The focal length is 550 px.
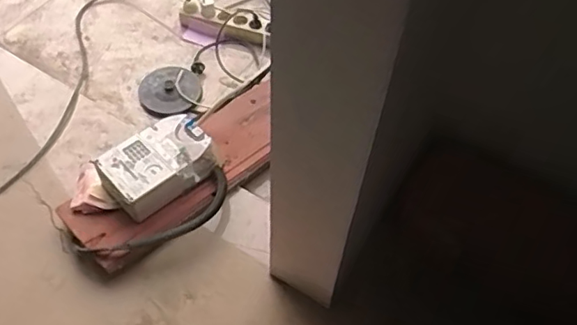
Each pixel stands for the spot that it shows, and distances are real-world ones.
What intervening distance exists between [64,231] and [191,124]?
317 millimetres

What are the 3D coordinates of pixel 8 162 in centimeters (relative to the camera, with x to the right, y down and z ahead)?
(-59.4, -0.1, 117.1)

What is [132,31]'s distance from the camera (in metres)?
1.42

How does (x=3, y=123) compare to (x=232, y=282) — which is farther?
(x=3, y=123)

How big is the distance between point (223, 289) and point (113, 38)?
2.427 ft

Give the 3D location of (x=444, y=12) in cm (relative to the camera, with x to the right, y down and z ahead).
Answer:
(16.2, -15.6, 57.6)

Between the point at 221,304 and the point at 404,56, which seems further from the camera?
the point at 221,304

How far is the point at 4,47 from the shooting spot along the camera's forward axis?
1.37 m

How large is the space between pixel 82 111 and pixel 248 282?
0.56 metres

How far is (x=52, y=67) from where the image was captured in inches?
53.26

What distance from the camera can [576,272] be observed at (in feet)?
2.85

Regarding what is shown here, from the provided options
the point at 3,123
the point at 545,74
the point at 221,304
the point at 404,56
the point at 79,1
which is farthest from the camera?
the point at 79,1

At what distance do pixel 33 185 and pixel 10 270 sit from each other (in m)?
0.18

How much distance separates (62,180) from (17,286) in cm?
22.9

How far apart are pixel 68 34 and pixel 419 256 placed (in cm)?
102.5

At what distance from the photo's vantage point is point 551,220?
84.7cm

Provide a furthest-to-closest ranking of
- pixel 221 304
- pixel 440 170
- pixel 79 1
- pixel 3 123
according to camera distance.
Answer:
pixel 79 1 > pixel 3 123 > pixel 221 304 > pixel 440 170

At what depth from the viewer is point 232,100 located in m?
1.25

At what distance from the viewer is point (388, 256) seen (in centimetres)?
98.1

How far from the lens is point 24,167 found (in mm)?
1165

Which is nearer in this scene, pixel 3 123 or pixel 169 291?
pixel 169 291

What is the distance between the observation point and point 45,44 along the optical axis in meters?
1.39

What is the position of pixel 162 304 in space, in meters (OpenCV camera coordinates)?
(-0.229, 0.258, 1.007)
